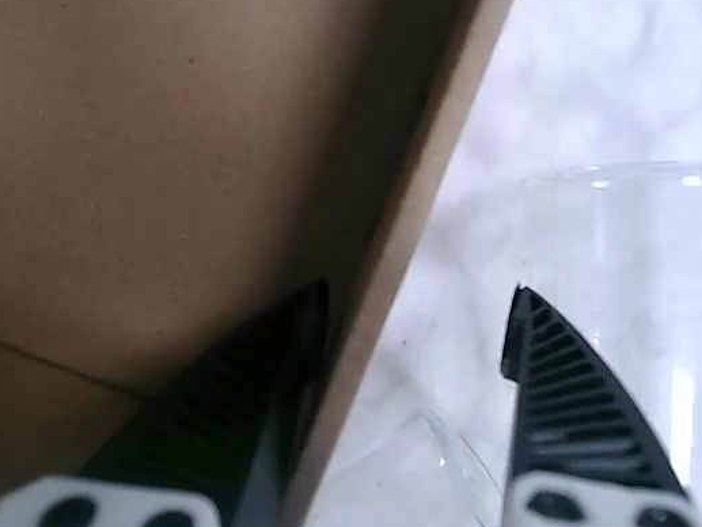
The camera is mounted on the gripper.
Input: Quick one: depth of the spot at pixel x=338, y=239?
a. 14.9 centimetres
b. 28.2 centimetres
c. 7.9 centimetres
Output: a. 14.9 centimetres
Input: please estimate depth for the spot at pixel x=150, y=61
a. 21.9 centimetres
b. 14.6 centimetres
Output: b. 14.6 centimetres
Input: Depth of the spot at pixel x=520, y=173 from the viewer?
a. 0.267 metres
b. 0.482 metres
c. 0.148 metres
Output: c. 0.148 metres
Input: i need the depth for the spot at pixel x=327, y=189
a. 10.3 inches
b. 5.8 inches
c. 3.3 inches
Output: b. 5.8 inches
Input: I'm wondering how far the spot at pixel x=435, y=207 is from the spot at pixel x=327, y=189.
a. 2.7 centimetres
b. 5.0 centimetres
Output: a. 2.7 centimetres
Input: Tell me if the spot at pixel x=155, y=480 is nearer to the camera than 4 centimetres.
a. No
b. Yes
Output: a. No
